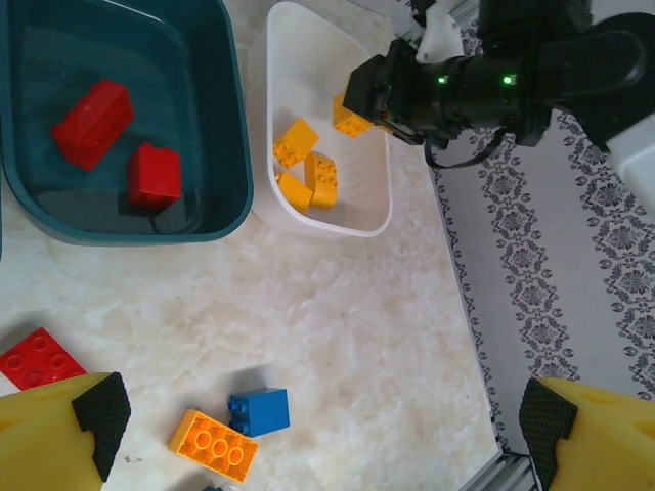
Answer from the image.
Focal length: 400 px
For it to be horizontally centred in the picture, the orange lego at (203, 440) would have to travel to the right.
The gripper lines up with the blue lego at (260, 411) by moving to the left.
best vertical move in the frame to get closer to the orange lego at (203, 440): down
